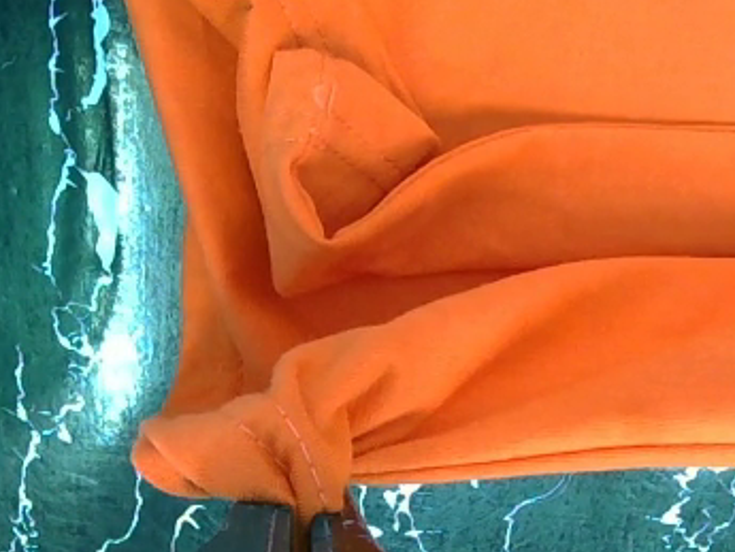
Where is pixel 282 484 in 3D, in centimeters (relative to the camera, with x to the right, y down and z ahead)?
(-1.3, 3.2, 12.6)

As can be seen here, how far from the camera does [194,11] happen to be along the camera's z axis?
0.618 feet

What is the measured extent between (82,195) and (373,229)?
0.082m

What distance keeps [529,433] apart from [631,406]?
27 millimetres

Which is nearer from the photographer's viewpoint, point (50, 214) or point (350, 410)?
point (350, 410)

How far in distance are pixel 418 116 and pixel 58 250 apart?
10.2cm

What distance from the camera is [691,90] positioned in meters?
0.210

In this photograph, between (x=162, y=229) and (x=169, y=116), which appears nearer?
(x=169, y=116)

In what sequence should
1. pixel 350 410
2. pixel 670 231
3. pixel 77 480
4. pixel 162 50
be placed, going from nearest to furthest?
pixel 350 410
pixel 162 50
pixel 670 231
pixel 77 480

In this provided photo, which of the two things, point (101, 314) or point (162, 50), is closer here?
point (162, 50)

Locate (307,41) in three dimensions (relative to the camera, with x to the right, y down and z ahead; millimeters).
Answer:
(-13, -49, 183)

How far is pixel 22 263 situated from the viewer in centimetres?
22.3

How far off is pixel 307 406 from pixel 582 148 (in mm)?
107

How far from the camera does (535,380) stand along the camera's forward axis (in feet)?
0.638

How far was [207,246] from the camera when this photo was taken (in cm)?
20.0

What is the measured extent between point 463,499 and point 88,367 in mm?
122

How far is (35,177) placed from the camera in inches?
8.47

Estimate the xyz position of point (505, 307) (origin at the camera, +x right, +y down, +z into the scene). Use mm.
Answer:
(31, 8, 188)

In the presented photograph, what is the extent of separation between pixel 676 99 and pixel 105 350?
164mm

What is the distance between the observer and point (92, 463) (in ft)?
0.812

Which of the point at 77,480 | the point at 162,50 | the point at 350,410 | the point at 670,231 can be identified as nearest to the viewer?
the point at 350,410

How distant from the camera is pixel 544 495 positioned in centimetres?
25.9

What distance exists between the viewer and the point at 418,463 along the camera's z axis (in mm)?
181
